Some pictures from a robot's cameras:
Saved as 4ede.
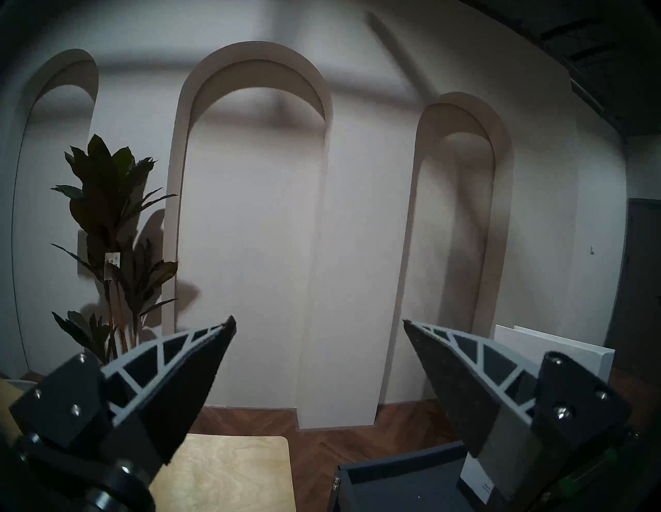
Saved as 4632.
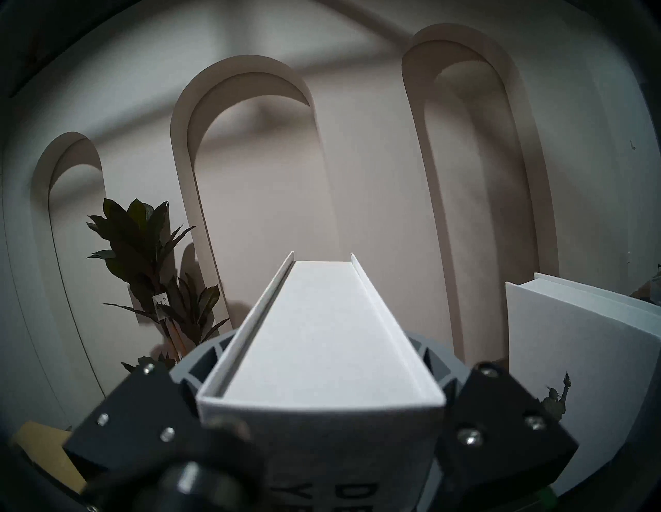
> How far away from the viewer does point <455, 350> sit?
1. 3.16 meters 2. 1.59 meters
2
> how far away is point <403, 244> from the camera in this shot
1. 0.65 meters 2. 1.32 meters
2
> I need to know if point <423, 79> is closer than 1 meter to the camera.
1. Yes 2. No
2
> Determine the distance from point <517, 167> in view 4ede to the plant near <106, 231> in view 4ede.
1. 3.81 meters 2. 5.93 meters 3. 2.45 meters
3
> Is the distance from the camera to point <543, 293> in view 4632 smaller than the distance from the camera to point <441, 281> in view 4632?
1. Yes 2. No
1
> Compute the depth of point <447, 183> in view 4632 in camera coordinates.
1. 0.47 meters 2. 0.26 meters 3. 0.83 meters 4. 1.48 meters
4
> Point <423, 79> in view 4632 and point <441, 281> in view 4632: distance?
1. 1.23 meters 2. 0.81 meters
1
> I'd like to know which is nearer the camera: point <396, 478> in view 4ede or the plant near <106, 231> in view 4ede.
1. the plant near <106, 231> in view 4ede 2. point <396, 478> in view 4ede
2
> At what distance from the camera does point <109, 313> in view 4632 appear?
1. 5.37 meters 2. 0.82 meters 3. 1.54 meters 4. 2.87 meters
3
